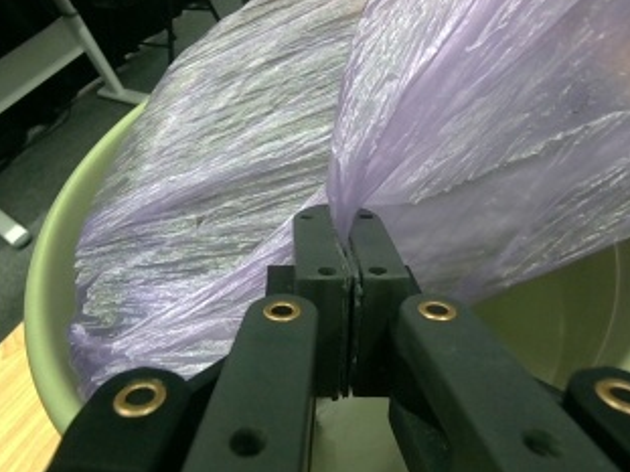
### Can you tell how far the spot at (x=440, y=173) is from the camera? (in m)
0.10 m

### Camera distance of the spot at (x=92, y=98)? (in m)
2.03 m

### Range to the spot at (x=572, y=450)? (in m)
0.05 m

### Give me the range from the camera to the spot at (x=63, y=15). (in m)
1.70 m

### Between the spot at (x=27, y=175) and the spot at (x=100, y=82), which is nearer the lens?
the spot at (x=27, y=175)

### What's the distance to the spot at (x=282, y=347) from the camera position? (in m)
0.07 m

